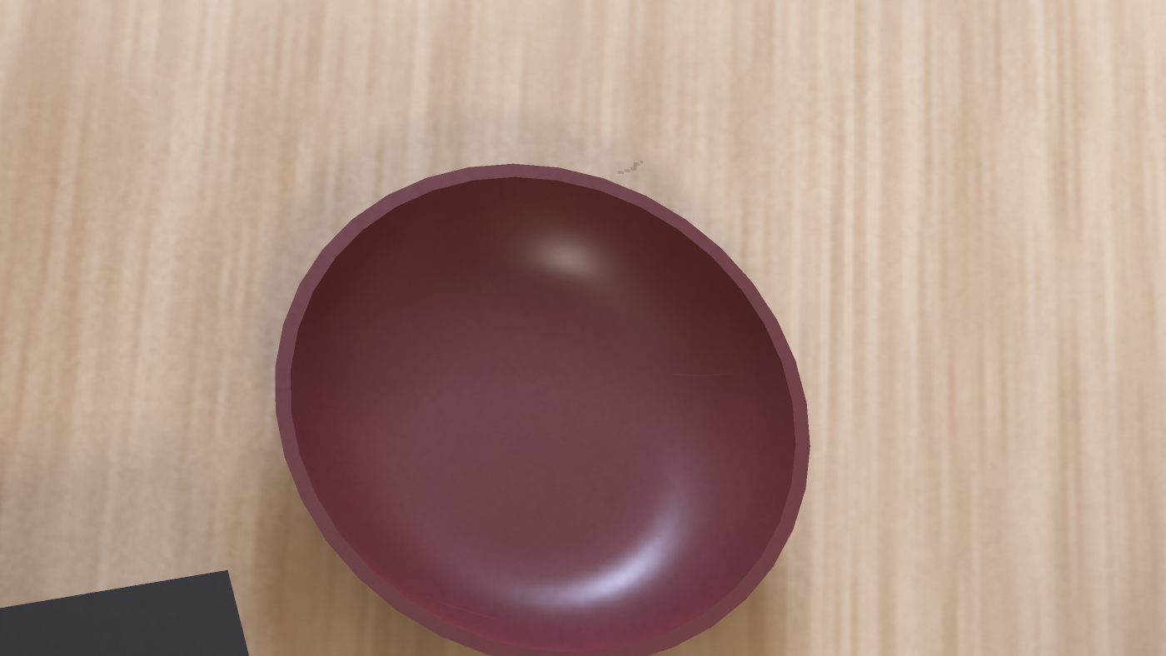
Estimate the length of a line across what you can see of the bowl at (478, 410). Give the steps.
Actual size ≈ 10.6 cm
Opposite edges: (276, 410), (806, 410)
Size in the image = 806 − 276 = 530 px
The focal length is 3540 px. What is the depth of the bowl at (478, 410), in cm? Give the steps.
Distance from the camera = focal length × actual size ÷ size in the image = 3540 × 10.6 ÷ 530 = 70.8 cm
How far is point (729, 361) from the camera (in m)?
0.712
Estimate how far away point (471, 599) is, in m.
0.681
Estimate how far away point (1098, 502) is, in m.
0.735
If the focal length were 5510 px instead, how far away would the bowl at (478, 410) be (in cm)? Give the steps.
Distance from the camera = focal length × actual size ÷ size in the image = 5510 × 10.6 ÷ 530 = 110.2 cm
